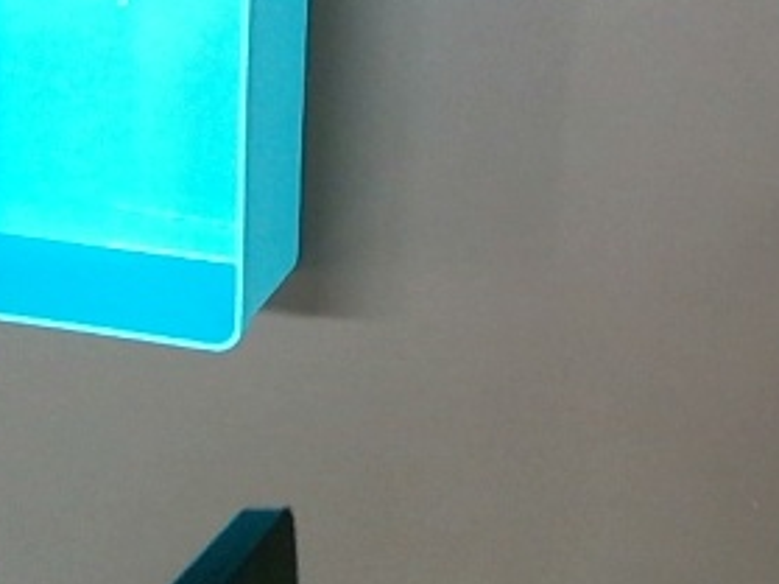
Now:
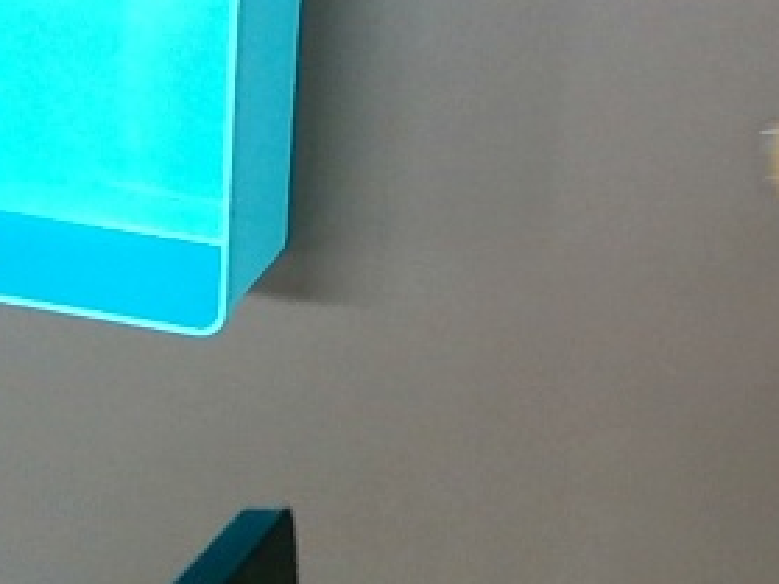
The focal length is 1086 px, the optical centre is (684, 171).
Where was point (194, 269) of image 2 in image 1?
[209, 287]
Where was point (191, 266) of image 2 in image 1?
[206, 284]
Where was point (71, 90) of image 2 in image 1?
[85, 117]
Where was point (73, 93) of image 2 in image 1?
[88, 120]
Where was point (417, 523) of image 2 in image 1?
[432, 534]
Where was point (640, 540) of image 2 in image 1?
[652, 545]
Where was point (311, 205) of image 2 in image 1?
[321, 223]
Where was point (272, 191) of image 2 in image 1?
[283, 210]
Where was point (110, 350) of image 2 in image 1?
[127, 371]
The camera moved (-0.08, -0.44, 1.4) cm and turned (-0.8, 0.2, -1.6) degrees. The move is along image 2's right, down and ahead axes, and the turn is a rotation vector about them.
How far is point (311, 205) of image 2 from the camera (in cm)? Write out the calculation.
Same point in image 1: (321, 223)
Lens distortion: small
With the camera's turn undone = (321, 223) rotated by (0.8, -0.2, 1.6) degrees = (316, 198)
Parallax in y = 198 - 205 = -7 px, too small to triangulate
Depth ≈ 63.6 cm
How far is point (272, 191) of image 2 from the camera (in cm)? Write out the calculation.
Same point in image 1: (283, 210)
Lens distortion: small
With the camera's turn undone = (283, 210) rotated by (0.8, -0.2, 1.6) degrees = (278, 184)
Parallax in y = 184 - 191 = -7 px, too small to triangulate
Depth ≈ 60.4 cm
